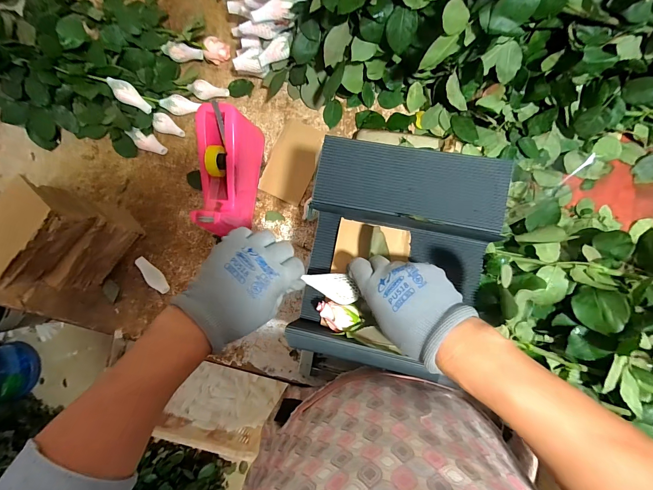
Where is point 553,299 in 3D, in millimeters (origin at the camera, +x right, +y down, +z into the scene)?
(265, 64, 350)

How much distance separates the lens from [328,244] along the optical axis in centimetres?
39.2

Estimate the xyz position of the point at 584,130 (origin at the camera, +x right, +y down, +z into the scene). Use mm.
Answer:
(373, -165, 435)

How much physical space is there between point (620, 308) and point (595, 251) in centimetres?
9.1

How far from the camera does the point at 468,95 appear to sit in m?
0.481

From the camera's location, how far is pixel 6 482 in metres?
0.227

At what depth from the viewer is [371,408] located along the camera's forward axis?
0.957ft

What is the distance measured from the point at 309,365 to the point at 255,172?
0.340 meters

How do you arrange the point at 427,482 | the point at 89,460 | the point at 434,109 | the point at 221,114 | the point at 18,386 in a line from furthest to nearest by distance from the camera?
the point at 18,386 > the point at 434,109 > the point at 221,114 > the point at 89,460 > the point at 427,482

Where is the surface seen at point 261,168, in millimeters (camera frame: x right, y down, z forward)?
(-117, -137, 542)

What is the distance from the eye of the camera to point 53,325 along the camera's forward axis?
1.338 m

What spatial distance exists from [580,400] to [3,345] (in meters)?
1.930

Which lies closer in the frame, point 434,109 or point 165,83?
point 434,109

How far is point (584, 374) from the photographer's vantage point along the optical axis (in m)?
0.341

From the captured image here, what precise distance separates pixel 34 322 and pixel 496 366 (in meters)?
1.760

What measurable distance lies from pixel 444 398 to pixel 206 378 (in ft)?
3.226

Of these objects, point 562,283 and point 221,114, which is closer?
point 562,283

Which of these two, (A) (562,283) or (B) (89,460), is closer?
(B) (89,460)

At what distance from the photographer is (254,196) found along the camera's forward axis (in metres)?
0.535

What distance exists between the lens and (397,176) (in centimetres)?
35.2

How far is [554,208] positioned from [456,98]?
21.6 cm

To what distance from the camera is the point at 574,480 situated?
8.51 inches

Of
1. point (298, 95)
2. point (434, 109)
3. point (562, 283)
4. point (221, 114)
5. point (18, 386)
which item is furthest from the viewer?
point (18, 386)
